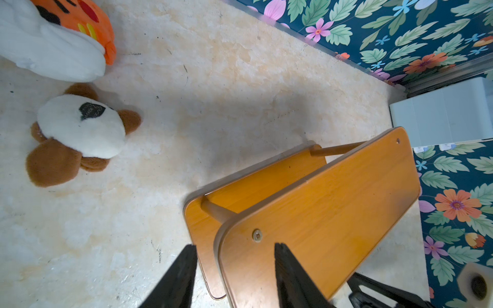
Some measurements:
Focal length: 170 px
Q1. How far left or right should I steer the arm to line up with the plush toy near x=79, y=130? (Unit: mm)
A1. Left 158 millimeters.

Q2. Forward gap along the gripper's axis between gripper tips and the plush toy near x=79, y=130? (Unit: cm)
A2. 10.1 centimeters.

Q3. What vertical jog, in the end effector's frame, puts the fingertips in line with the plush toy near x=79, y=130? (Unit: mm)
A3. Up 32 millimeters.

